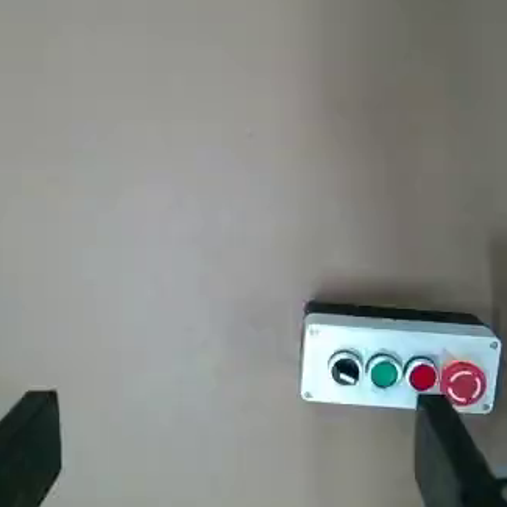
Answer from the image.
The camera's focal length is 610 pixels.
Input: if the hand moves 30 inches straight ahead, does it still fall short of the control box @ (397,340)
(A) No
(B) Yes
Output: (A) No
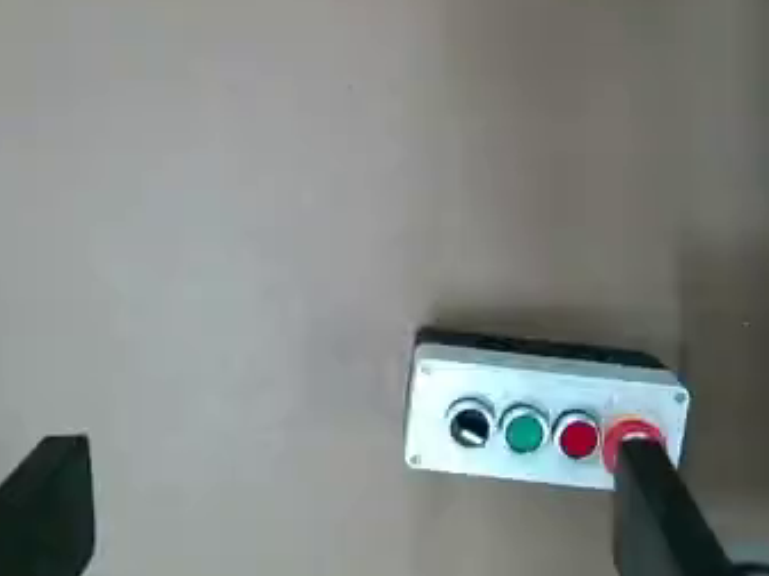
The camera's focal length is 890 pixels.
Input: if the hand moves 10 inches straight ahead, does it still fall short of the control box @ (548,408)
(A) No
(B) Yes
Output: (B) Yes
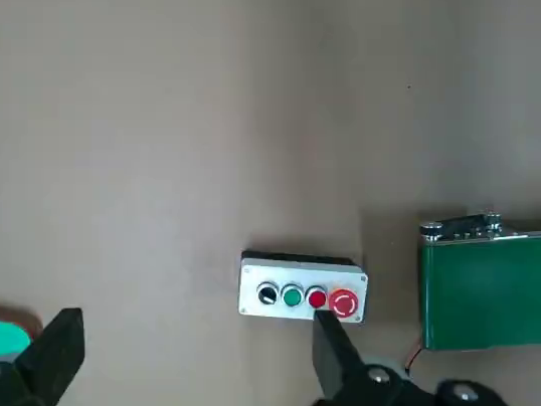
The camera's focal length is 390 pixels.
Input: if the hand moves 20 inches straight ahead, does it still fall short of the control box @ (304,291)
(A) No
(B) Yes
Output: (A) No
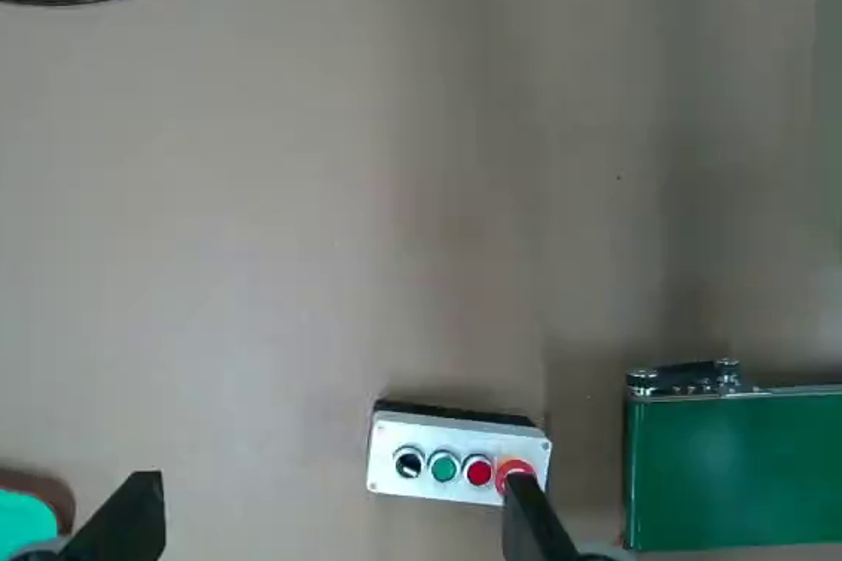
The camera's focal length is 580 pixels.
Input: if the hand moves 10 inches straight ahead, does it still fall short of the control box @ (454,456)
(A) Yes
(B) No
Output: (A) Yes
